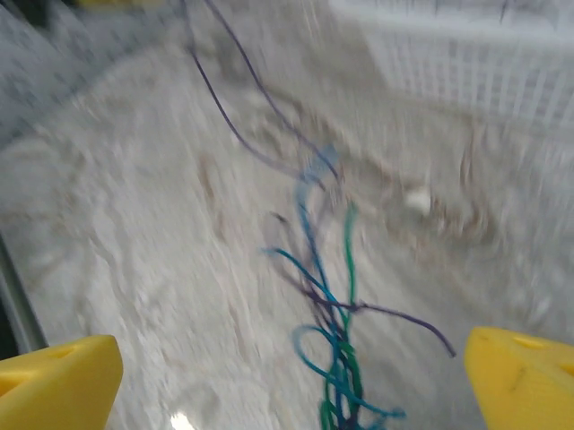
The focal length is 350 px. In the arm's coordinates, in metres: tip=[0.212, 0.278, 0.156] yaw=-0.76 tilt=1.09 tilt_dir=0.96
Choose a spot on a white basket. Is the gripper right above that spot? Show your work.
White basket: pixel (508, 69)
Spot straight below the gripper: (361, 411)
Gap right in the picture ≈ 0.130 m
Gap up in the picture ≈ 0.183 m
Picture right, in the arm's axes = (cos(yaw), sin(yaw)) = (cos(-0.76), sin(-0.76)) = (0.725, -0.689)
Picture up, in the arm's axes = (-sin(yaw), cos(yaw)) = (0.689, 0.725)
Move = gap right * picture right + gap up * picture up = 0.130 * (0.725, -0.689) + 0.183 * (0.689, 0.725) = (0.220, 0.043) m
Goal = tip + move = (0.212, 0.278) + (0.220, 0.043) = (0.432, 0.321) m
Length of the move = sqrt(0.220^2 + 0.043^2) = 0.224 m
Lined up (within 0.02 m)? 0.224 >= 0.02, so no
